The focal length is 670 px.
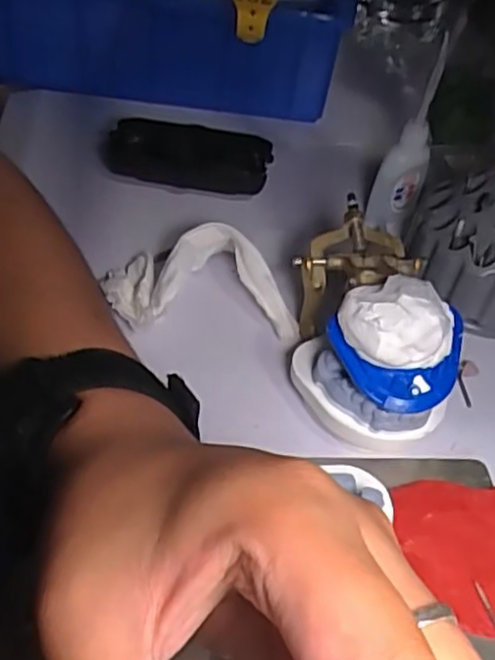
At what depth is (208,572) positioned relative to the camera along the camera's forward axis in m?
0.14

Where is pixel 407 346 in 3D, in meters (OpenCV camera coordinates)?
(0.070, 0.008, 0.302)

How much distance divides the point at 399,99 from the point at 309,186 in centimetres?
15.3

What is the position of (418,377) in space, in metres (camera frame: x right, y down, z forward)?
(0.078, 0.022, 0.314)

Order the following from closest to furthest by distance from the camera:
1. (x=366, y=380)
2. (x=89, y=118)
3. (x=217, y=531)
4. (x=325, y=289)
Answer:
(x=217, y=531) → (x=366, y=380) → (x=325, y=289) → (x=89, y=118)

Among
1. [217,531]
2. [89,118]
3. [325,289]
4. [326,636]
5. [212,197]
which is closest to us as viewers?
[326,636]

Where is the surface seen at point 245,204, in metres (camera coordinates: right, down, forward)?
(-0.002, -0.088, 0.476)

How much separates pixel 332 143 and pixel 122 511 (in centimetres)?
43.2

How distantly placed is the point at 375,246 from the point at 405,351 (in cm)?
9.0

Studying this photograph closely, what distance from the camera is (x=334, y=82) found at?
588 millimetres

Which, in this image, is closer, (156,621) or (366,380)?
(156,621)

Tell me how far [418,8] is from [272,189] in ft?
0.87

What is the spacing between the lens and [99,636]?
14.4 cm

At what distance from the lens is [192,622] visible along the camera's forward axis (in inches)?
6.01

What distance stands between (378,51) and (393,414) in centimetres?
47.7

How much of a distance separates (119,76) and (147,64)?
27 millimetres

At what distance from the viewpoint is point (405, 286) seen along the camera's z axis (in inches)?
12.16

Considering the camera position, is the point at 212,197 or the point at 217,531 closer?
the point at 217,531

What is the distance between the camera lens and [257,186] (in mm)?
467

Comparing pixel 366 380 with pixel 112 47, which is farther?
pixel 112 47

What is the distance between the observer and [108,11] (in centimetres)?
49.7

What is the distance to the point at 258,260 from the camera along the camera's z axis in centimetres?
38.7

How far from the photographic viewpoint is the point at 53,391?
8.80 inches
